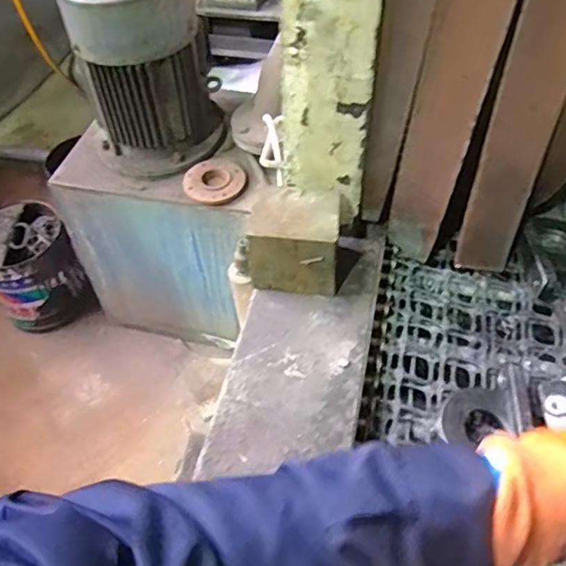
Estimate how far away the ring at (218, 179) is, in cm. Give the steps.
Opposite edges: (182, 181), (247, 181)
Real size ≈ 13.8 cm
Size in the image = 247 − 182 = 65 px
Focal length ≈ 560 px
Distance from the camera = focal length × real size ÷ size in the image = 560 × 13.8 ÷ 65 = 118.9 cm
